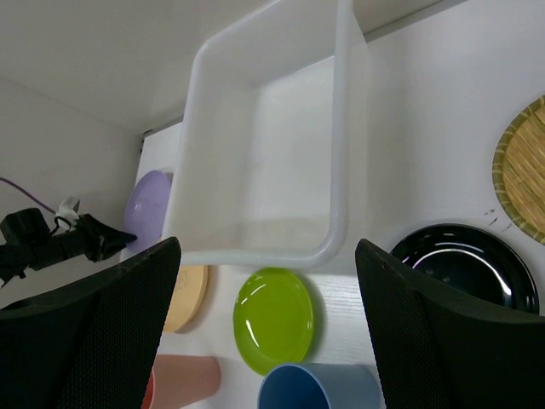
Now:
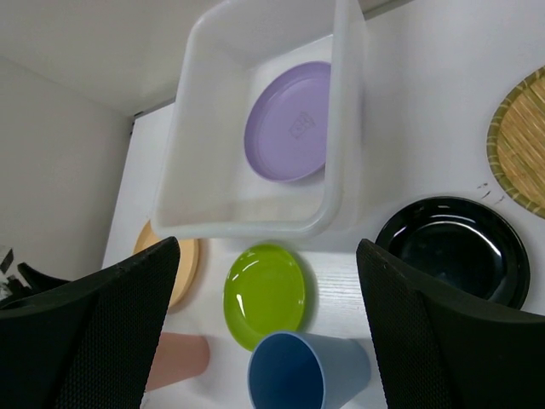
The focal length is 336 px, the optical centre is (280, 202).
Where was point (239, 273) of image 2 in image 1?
[248, 297]
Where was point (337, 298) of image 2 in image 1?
[345, 323]
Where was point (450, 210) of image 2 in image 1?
[456, 238]
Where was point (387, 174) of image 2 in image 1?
[393, 198]
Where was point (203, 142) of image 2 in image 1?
[210, 165]
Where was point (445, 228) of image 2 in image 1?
[452, 256]
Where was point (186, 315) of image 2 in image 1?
[197, 336]
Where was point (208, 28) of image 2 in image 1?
[213, 53]
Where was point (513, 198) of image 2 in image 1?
[520, 227]
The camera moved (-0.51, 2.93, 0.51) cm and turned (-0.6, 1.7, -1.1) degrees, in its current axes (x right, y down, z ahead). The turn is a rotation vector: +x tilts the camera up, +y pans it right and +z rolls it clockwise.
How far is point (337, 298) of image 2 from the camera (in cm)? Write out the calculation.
Same point in image 1: (345, 323)
Lens distortion: small
With the camera's turn undone = (345, 323) rotated by (0.6, -1.7, 1.1) degrees = (332, 320)
Disparity in y = 320 - 298 = 22 px
Pixels from centre = 320 - 202 = 118 px
Depth = (focal length * move down - pixels from centre * move ahead) / disparity = (336 * 2.93 - 118 * 0.51) / 22 = (984.48 - 60.18) / 22 = 924.3 / 22 = 42.0 cm
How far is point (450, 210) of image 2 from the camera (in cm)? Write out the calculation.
Same point in image 1: (456, 238)
Lens distortion: small
With the camera's turn undone = (456, 238) rotated by (0.6, -1.7, 1.1) degrees = (443, 237)
Disparity in y = 237 - 210 = 27 px
Pixels from centre = 237 - 202 = 35 px
Depth = (focal length * move down - pixels from centre * move ahead) / disparity = (336 * 2.93 - 35 * 0.51) / 27 = (984.48 - 17.85) / 27 = 966.63 / 27 = 35.8 cm
